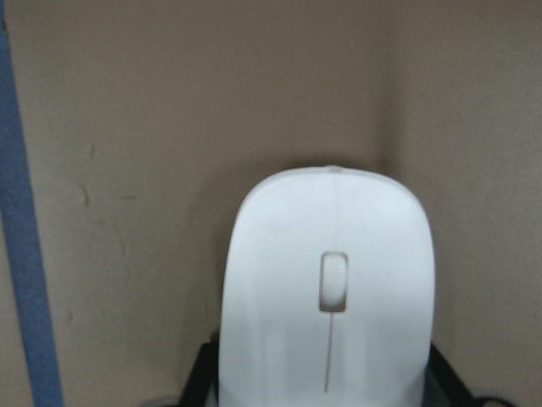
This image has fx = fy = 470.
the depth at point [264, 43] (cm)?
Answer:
Around 12.5 cm
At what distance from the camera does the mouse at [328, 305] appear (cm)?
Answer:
Around 12.4 cm
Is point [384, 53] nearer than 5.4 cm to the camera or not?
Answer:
No
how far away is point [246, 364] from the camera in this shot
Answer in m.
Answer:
Around 0.126 m
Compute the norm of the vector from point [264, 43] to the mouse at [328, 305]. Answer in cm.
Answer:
Around 7.2 cm
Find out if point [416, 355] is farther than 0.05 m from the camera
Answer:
Yes
